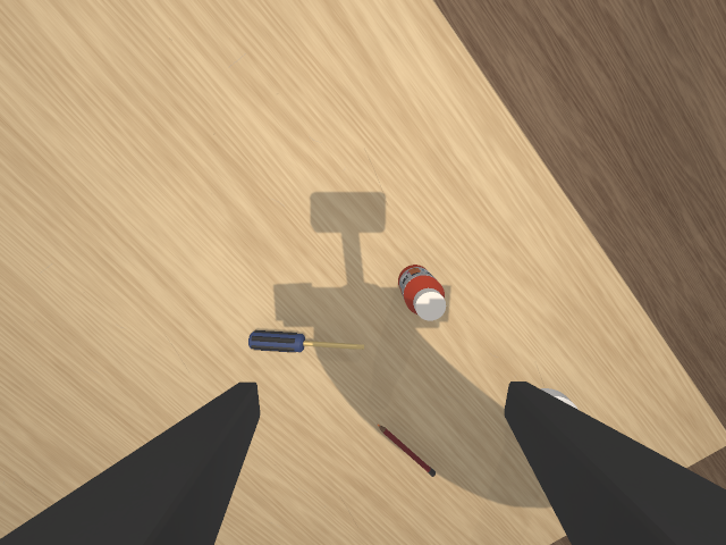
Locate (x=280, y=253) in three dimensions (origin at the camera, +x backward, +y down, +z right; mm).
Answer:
(-371, -24, -107)

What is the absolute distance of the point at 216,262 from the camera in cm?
37.5

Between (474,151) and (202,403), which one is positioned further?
(202,403)

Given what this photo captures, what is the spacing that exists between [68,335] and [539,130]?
1.397m

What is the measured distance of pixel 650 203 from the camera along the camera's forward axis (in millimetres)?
1114

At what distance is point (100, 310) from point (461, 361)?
1.654 ft

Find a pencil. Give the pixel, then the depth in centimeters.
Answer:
(407,451), 42.8 centimeters

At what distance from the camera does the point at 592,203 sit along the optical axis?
1117 millimetres

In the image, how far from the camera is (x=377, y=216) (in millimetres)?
359

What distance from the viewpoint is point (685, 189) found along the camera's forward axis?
43.32 inches

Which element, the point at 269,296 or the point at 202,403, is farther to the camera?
the point at 202,403

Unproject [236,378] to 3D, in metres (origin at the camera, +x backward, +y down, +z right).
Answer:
(-0.414, 0.153, -0.183)

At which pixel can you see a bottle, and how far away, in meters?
(422, 292), 0.283 meters

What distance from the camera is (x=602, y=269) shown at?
0.370 meters

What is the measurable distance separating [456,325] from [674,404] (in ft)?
1.131

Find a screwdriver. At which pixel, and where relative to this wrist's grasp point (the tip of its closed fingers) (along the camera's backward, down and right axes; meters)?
[289,342], offset (-0.256, 0.040, -0.104)

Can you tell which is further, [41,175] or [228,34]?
[41,175]

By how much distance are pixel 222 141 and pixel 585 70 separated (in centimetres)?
129.7

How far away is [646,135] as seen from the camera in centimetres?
106.0

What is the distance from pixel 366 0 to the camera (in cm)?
30.7
